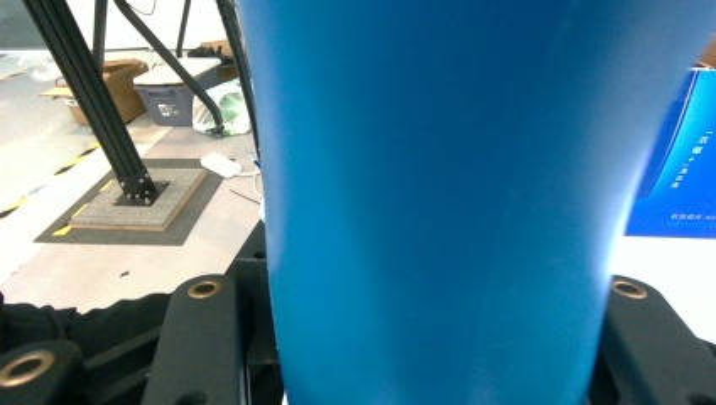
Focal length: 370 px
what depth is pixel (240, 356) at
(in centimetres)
Looks like 6.0 centimetres.
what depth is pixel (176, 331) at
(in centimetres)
Looks like 6.3 centimetres.
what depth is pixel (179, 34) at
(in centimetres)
Looks like 290.2 centimetres.
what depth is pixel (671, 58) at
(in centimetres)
Looks like 3.9 centimetres.
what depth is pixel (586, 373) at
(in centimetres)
Looks like 6.3 centimetres.
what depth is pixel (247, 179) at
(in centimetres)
Looks like 180.6 centimetres.
